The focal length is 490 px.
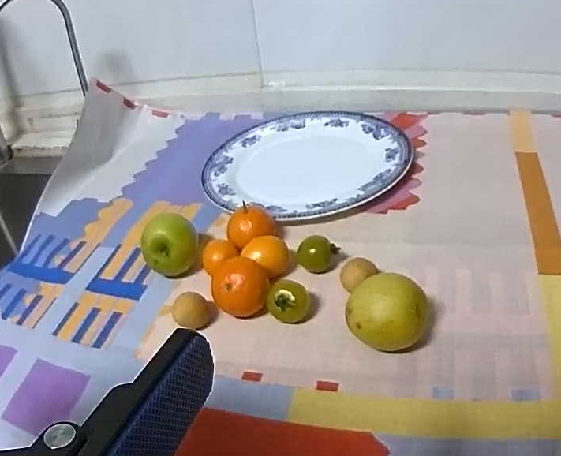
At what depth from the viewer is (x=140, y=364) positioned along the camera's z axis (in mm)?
328

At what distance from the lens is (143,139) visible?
2.123 ft

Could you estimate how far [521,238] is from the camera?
355 millimetres

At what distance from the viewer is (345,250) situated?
1.274 ft

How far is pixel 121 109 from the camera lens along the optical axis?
0.637m

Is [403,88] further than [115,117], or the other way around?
[115,117]

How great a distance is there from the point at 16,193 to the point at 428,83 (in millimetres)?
597

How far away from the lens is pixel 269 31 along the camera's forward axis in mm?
566

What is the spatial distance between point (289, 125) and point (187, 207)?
0.172m

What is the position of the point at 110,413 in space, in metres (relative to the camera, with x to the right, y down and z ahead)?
(-0.035, 0.036, 0.087)

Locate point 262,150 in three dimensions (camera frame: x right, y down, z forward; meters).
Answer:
(-0.022, -0.087, 0.549)

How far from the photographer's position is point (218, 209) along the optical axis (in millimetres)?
471

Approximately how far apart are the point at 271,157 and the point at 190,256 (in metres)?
0.188

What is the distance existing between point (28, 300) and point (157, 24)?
15.55 inches

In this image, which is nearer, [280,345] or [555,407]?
[555,407]

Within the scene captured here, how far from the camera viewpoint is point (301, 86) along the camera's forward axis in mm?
591

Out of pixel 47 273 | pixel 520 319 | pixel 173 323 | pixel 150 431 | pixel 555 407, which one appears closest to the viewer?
pixel 150 431

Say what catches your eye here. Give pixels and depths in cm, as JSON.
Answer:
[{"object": "yellow-green pear-like fruit", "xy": [388, 312], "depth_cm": 27.5}]
